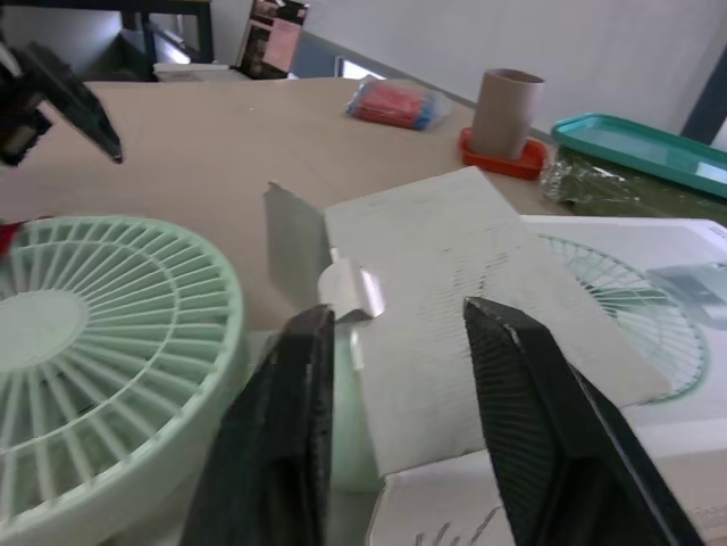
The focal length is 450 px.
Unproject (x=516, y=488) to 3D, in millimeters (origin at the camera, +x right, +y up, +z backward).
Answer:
(25, -35, -73)

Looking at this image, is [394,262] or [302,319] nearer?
[302,319]

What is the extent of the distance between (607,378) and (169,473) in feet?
0.43

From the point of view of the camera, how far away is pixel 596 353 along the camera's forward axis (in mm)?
137

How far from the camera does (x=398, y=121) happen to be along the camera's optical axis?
0.60 meters

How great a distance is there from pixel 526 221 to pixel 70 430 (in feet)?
0.71

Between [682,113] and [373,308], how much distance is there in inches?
25.67

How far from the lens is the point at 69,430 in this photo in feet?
0.39

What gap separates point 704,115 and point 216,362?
2.256ft

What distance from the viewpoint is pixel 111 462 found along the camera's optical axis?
11.6cm

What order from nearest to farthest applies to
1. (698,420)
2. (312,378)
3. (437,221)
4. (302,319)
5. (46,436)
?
(312,378) < (302,319) < (46,436) < (698,420) < (437,221)

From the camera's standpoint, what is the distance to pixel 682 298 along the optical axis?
19.3 cm

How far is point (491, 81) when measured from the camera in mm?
498

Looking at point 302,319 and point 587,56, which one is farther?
point 587,56

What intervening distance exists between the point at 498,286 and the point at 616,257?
101 mm

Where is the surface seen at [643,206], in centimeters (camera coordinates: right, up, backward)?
(24.2, 5.9, -38.5)

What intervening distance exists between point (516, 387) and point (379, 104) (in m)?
0.59

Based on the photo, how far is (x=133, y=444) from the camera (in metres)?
0.12

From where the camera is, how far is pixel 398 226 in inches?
7.63

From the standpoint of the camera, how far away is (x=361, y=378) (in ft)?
0.44

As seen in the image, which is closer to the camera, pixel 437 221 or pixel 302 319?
pixel 302 319

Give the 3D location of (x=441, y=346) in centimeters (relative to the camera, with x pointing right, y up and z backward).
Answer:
(2.3, -2.2, -13.7)

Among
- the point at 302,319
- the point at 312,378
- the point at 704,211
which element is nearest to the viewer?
the point at 312,378
